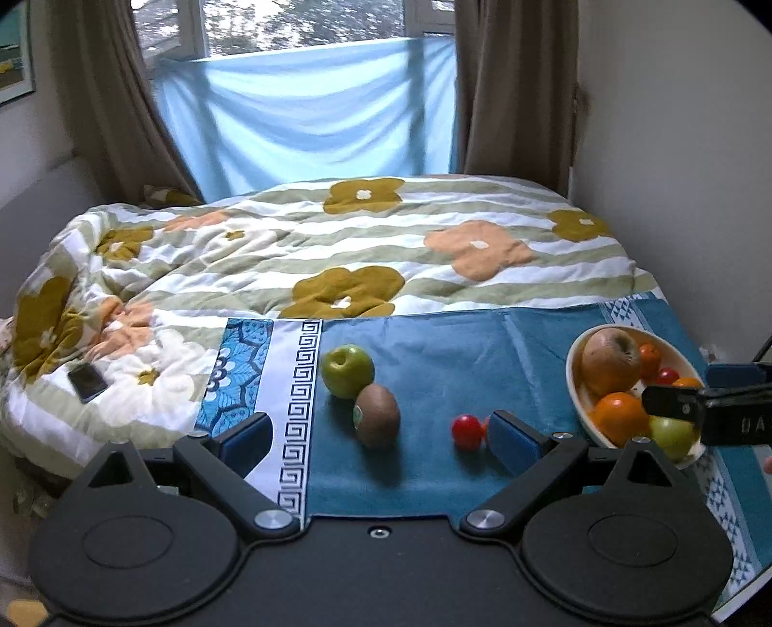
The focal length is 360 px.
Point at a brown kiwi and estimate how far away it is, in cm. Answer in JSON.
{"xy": [378, 422], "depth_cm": 30.6}
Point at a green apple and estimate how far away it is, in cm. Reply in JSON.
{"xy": [348, 372], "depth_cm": 34.4}
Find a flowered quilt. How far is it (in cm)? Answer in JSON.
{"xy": [338, 241], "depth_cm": 98.2}
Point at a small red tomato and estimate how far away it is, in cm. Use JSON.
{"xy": [467, 430], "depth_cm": 30.9}
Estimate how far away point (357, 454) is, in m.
0.324
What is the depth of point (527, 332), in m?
0.428
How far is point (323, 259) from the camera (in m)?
0.930
